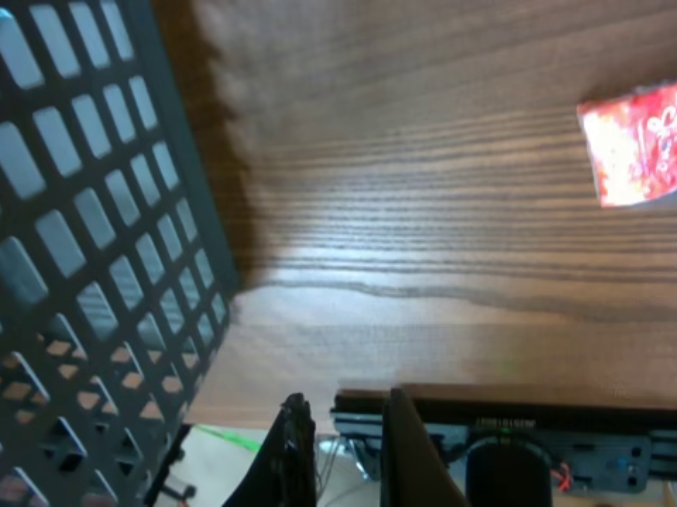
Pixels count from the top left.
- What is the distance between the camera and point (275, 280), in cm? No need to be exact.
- About 37 cm
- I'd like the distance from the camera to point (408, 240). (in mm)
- About 317 mm
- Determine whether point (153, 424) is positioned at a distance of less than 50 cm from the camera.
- Yes
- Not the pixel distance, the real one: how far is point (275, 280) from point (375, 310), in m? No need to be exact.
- About 0.08 m
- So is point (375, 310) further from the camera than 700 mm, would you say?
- No
